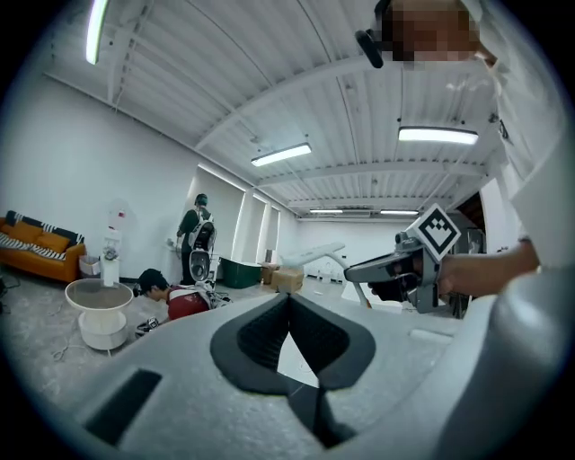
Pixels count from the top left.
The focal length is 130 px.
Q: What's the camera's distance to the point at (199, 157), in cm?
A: 248.9 centimeters
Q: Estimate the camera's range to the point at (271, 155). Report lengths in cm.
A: 210.2 centimeters
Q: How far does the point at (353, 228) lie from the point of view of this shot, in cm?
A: 438.4 centimeters
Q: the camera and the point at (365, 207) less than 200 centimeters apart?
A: no
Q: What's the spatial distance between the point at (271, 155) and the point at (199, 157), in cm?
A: 174.5 centimeters
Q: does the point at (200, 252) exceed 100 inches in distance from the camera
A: no
